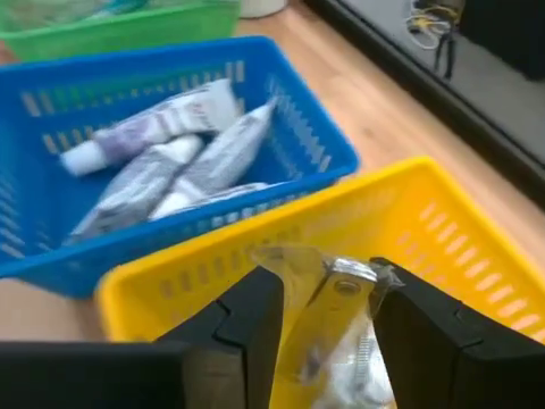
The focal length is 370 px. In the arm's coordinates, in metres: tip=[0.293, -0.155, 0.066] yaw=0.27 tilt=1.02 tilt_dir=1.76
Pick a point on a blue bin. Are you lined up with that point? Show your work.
Blue bin: at (313, 135)
Where the gripper would land if it went straight down: (298, 349)
Offset right in the picture ≈ 0.001 m
Offset up in the picture ≈ 0.097 m
Picture right, in the arm's axes = (cos(yaw), sin(yaw)) = (cos(0.27), sin(0.27)) = (0.964, 0.267)
Picture up, in the arm's axes = (-sin(yaw), cos(yaw)) = (-0.267, 0.964)
Move = offset right * picture right + offset up * picture up = 0.001 * (0.964, 0.267) + 0.097 * (-0.267, 0.964) = (-0.025, 0.094) m
New position = tip + move = (0.293, -0.155) + (-0.025, 0.094) = (0.268, -0.061) m
Length of the move = sqrt((-0.025)^2 + 0.094^2) = 0.097 m
Lined up (within 0.02 m)? 0.097 >= 0.02, so no
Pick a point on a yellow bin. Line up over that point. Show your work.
Yellow bin: at (484, 245)
Where the gripper would land if it went straight down: (298, 349)
Offset right in the picture ≈ 0.076 m
Offset up in the picture ≈ 0.034 m
Picture right, in the arm's axes = (cos(yaw), sin(yaw)) = (cos(0.27), sin(0.27)) = (0.964, 0.267)
Picture up, in the arm's axes = (-sin(yaw), cos(yaw)) = (-0.267, 0.964)
Move = offset right * picture right + offset up * picture up = 0.076 * (0.964, 0.267) + 0.034 * (-0.267, 0.964) = (0.064, 0.053) m
New position = tip + move = (0.293, -0.155) + (0.064, 0.053) = (0.357, -0.102) m
Length of the move = sqrt(0.064^2 + 0.053^2) = 0.083 m
Already lined up (within 0.02 m)? 0.083 >= 0.02, so no
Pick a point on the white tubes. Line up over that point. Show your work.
White tubes: at (166, 153)
Where the gripper would land if it went straight down: (298, 349)
Offset right in the picture ≈ -0.076 m
Offset up in the picture ≈ 0.090 m
Picture right, in the arm's axes = (cos(yaw), sin(yaw)) = (cos(0.27), sin(0.27)) = (0.964, 0.267)
Picture up, in the arm's axes = (-sin(yaw), cos(yaw)) = (-0.267, 0.964)
Move = offset right * picture right + offset up * picture up = -0.076 * (0.964, 0.267) + 0.090 * (-0.267, 0.964) = (-0.097, 0.066) m
New position = tip + move = (0.293, -0.155) + (-0.097, 0.066) = (0.196, -0.089) m
Length of the move = sqrt((-0.097)^2 + 0.066^2) = 0.117 m
Already lined up (within 0.02 m)? 0.117 >= 0.02, so no
